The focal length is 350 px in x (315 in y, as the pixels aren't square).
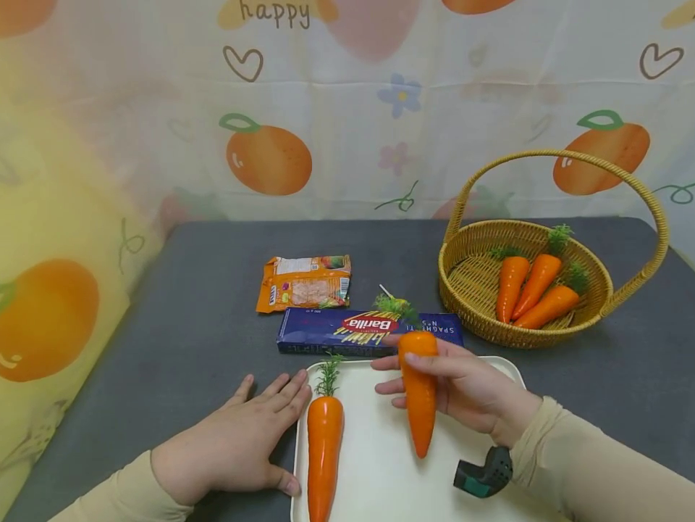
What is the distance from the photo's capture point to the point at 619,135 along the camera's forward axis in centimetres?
59.6

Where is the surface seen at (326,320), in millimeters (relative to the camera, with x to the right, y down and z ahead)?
(-32, 101, 532)

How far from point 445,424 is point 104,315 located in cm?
54.4

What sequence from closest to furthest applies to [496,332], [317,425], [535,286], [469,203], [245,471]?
[245,471]
[317,425]
[496,332]
[535,286]
[469,203]

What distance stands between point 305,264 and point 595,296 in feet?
1.535

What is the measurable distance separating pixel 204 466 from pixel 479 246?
1.819ft

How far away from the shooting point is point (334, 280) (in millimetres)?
596

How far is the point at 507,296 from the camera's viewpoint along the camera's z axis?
21.90 inches

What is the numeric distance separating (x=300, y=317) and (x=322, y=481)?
0.771ft

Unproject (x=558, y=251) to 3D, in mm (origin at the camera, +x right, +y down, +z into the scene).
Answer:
(359, -18, 586)

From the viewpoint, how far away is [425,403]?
38.4 centimetres

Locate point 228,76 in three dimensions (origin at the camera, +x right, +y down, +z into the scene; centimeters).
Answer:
(-17.6, -30.4, 52.3)

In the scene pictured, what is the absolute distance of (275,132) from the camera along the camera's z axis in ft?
1.941

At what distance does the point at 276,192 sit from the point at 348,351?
1.276ft

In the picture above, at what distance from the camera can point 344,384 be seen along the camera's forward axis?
48.9cm

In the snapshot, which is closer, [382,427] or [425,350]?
[425,350]

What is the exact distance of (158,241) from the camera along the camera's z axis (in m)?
0.715

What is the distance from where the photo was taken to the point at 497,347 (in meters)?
0.518

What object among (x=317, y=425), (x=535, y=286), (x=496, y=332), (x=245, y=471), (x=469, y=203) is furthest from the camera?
(x=469, y=203)

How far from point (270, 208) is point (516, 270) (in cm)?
50.1

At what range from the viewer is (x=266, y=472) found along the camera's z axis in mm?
369

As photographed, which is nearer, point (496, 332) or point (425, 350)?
point (425, 350)

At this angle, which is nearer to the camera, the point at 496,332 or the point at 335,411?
the point at 335,411
